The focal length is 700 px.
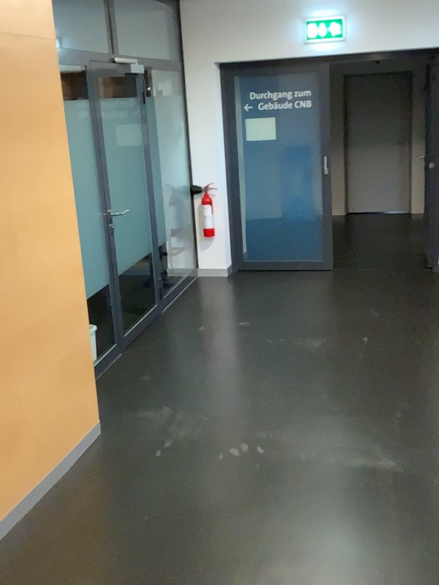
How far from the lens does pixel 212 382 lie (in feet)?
14.4

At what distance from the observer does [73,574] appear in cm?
262

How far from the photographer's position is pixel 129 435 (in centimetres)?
378

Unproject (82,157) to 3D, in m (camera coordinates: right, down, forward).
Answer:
(-0.88, -0.87, 4.52)

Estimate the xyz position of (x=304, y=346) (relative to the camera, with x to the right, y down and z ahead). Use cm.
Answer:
(60, 37, 489)

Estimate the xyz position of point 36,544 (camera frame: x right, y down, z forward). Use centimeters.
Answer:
(-71, 99, 282)

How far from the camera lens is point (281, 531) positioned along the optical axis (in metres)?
2.82

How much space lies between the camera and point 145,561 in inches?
105

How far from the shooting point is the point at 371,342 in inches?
191

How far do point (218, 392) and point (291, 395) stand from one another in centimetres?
44

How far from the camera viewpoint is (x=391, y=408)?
12.7ft

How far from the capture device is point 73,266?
11.5 ft

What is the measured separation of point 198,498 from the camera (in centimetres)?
311
